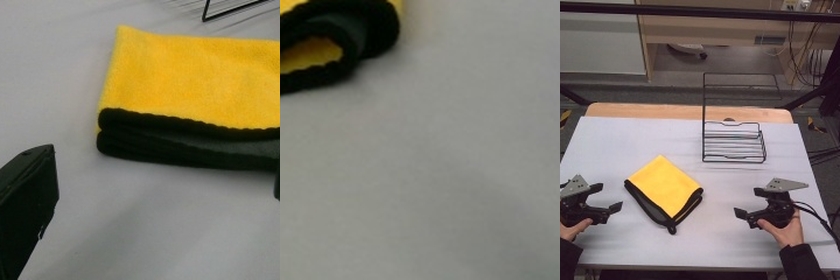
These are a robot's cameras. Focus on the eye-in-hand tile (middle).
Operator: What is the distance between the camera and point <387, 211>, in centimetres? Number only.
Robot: 18.0
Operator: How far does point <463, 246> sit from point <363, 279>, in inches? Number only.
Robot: 1.4
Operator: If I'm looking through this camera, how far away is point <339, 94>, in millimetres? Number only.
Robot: 220
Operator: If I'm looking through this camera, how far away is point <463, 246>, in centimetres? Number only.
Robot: 16.6
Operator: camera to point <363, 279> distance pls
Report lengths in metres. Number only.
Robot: 0.167
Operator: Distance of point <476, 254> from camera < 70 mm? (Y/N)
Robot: N
